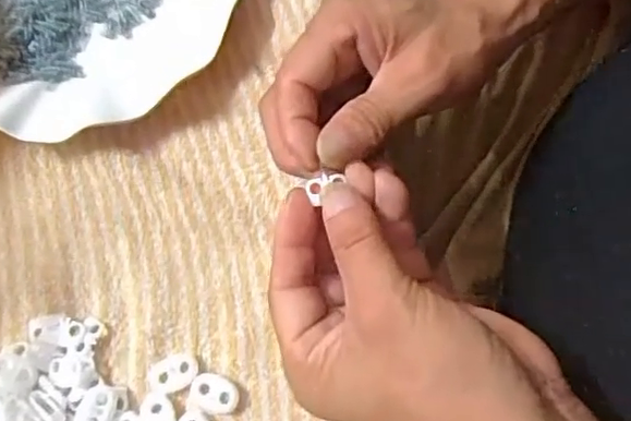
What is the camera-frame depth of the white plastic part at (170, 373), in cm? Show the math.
Opposite edges: (147, 373), (198, 373)
Physical span across the line of sight ≈ 2.4 cm
Apparent span = 198 - 147 = 51 px
Focal length ≈ 620 px
Distance from the camera = focal length × physical span / apparent span = 620 × 2.4 / 51 = 29.2 cm
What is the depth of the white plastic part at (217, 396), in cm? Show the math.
Opposite edges: (188, 395), (240, 395)
Physical span across the line of sight ≈ 2.4 cm
Apparent span = 240 - 188 = 52 px
Distance from the camera = focal length × physical span / apparent span = 620 × 2.4 / 52 = 28.6 cm
